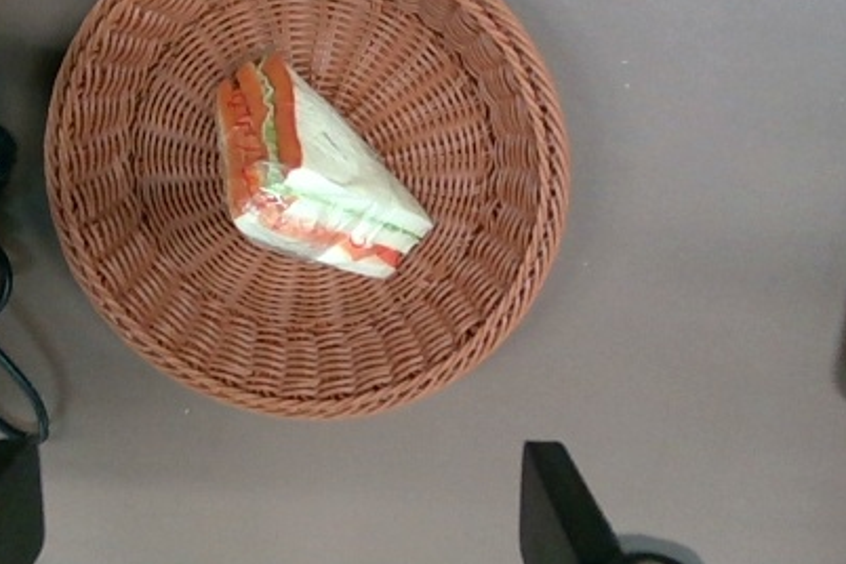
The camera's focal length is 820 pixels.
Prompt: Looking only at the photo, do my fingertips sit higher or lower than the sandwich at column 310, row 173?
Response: Lower.

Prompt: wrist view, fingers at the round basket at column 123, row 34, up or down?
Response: Up.

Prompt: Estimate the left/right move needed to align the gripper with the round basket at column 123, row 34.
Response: Left by 11.2 cm.

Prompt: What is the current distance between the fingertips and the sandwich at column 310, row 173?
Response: 22.4 cm.

